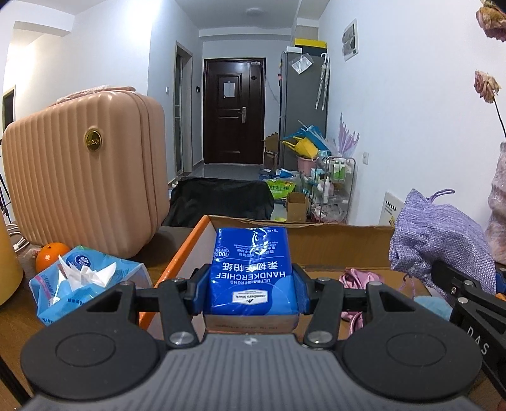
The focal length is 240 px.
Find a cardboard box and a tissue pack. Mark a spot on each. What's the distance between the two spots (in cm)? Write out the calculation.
Cardboard box: at (297, 204), depth ≈ 196.3 cm
Tissue pack: at (250, 287), depth ≈ 12.4 cm
Difference in the image plane ≈ 39.7 cm
Depth difference = 196.3 − 12.4 = 183.9 cm
Total distance = √(difference in the image plane² + depth difference²) = √(39.7² + 183.9²) = 188.1 cm
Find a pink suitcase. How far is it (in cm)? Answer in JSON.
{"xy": [85, 163], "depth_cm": 23.5}
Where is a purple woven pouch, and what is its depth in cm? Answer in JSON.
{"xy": [429, 233], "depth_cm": 14.3}
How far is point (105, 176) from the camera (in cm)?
24.2
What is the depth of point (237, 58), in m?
3.728
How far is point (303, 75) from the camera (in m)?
2.382
